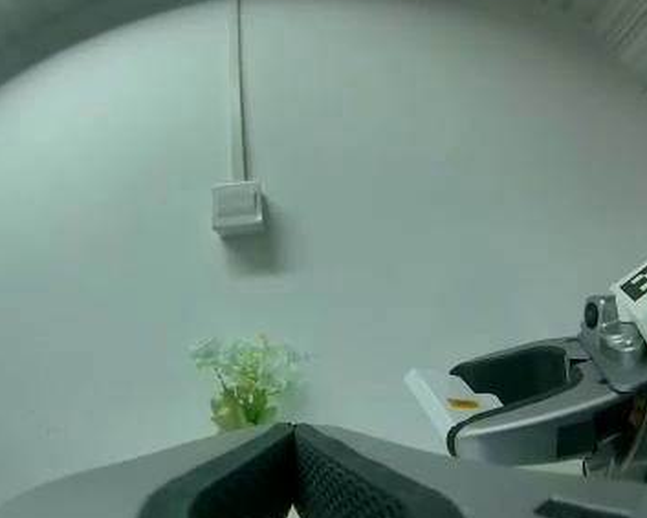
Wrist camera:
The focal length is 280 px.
Operator: How far does the camera sit from the spot at pixel (65, 260)? Roughly is fine.
Robot: 450 mm.
Operator: At what distance from the camera does the spot at pixel (433, 92) appear? Roughly is fine.
Robot: 639 mm.
Operator: The spot at pixel (65, 107) and the spot at pixel (118, 275): which is further from the camera?
Robot: The spot at pixel (65, 107).
Operator: So how far away from us is the spot at pixel (61, 412) in this picture? Roughly is fine.
Robot: 364 mm.
